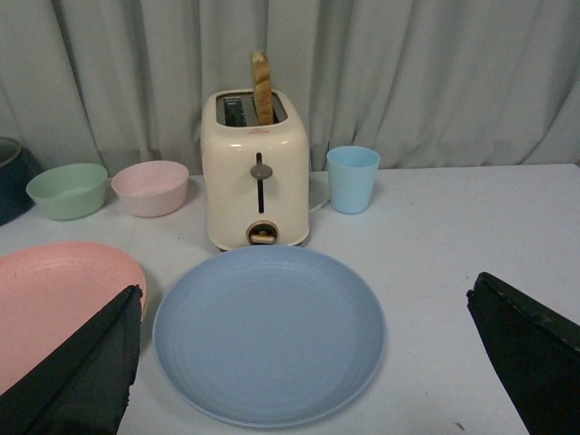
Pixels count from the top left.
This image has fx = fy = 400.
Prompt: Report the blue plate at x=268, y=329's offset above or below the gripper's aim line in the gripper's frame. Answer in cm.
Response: down by 25

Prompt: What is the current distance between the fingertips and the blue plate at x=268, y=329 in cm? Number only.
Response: 33

